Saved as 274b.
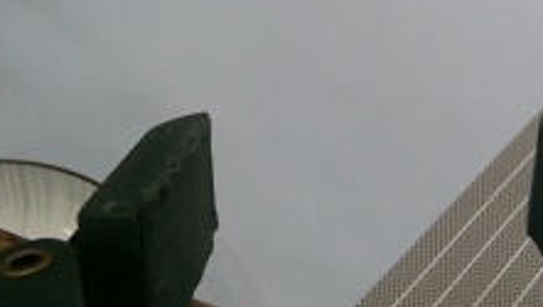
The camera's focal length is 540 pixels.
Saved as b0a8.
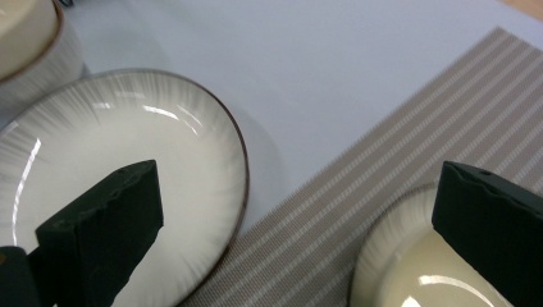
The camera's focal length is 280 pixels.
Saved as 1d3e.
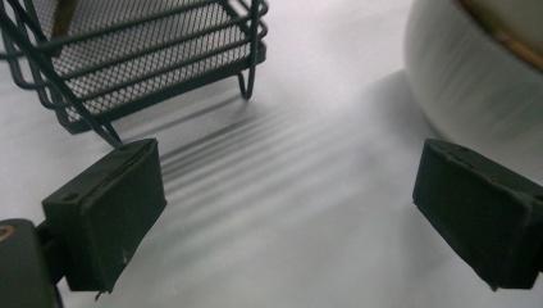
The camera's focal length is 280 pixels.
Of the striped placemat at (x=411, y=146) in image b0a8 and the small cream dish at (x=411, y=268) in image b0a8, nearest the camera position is the small cream dish.
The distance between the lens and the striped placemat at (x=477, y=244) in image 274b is 9.8 inches.
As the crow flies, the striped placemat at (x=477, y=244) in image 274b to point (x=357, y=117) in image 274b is 3.6 inches.
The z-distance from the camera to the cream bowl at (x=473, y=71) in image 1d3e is 3.4 inches.
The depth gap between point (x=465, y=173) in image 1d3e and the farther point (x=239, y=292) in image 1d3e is 1.2 inches.
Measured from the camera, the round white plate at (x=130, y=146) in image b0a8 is 8.6 inches away.
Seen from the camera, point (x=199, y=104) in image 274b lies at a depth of 11.7 inches.
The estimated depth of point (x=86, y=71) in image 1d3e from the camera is 3.2 inches.
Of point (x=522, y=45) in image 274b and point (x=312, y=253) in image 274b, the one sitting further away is point (x=522, y=45) in image 274b.
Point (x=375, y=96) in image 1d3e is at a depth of 5.9 inches.
